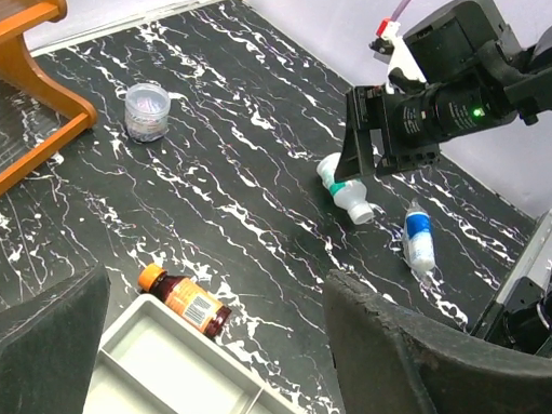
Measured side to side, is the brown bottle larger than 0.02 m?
yes
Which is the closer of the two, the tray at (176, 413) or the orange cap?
tray
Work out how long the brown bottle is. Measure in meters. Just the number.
0.099
